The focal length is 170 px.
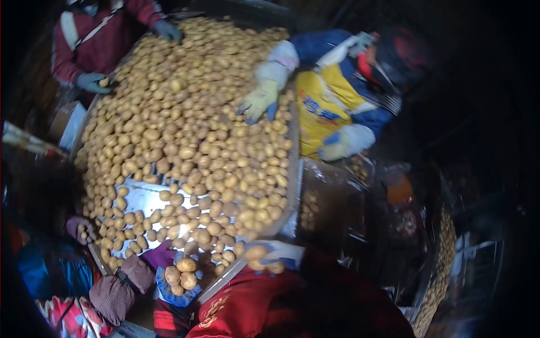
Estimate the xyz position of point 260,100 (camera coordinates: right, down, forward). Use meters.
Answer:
(-0.019, -0.254, 0.591)

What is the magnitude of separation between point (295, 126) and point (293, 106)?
0.117m

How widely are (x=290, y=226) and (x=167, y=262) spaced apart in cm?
43.1

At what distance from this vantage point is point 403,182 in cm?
164.9

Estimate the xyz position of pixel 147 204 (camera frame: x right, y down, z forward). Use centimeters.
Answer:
(-41.7, 11.6, 49.7)

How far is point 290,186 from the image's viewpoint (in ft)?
2.087

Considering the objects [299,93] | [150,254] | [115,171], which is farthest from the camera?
[299,93]

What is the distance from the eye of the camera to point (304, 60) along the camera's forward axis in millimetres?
594

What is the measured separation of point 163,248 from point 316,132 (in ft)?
2.538

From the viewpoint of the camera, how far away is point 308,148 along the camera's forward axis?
95.0cm

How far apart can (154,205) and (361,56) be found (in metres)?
0.851

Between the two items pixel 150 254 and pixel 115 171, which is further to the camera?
pixel 115 171

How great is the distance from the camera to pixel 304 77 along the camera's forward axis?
0.673m

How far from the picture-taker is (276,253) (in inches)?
15.69

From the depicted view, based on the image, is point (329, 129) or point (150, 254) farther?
point (329, 129)

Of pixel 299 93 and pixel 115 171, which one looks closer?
pixel 115 171

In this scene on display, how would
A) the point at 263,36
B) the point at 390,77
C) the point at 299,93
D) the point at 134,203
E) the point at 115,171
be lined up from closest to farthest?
1. the point at 390,77
2. the point at 115,171
3. the point at 134,203
4. the point at 299,93
5. the point at 263,36

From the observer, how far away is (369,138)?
2.182 feet

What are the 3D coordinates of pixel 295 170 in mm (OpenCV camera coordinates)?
(114, -2, 659)

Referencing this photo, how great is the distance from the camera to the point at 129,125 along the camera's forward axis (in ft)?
1.475

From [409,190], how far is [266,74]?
7.105 feet

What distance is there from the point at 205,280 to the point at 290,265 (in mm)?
301

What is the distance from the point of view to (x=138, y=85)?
1.603 ft
